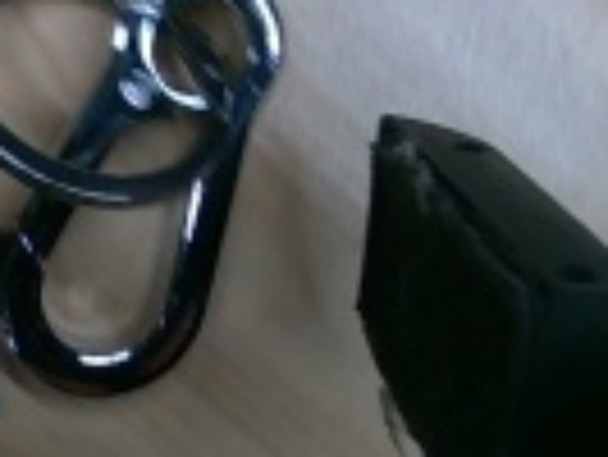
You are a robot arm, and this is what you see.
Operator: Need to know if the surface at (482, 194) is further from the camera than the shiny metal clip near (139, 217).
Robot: no
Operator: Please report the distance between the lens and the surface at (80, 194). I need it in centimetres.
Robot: approx. 10.4 cm
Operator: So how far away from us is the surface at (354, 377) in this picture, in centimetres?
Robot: approx. 12.0 cm
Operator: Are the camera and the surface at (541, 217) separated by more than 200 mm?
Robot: no
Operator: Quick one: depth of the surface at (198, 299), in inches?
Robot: approx. 4.3 in
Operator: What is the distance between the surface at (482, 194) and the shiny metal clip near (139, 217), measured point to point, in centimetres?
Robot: approx. 4.1 cm
